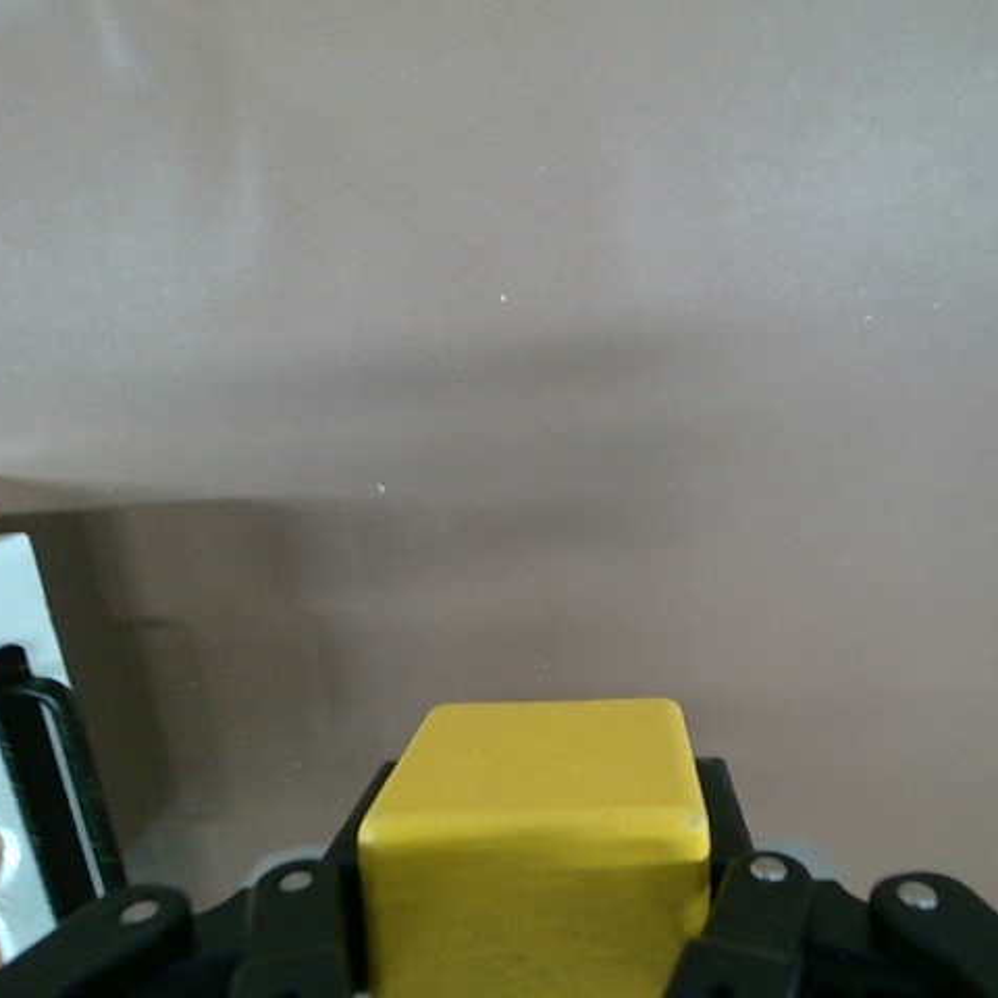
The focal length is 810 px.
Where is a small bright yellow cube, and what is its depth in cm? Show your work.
Location: (533, 841)
Edges: (360, 848), (707, 848)
Size in pixels = 707 − 360 = 347 px
Physical size ≈ 5.2 cm
Distance from the camera = focal length × physical size / size in pixels = 810 × 5.2 / 347 = 12.1 cm
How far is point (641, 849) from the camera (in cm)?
11.3
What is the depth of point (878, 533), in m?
0.497
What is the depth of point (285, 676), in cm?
59.5
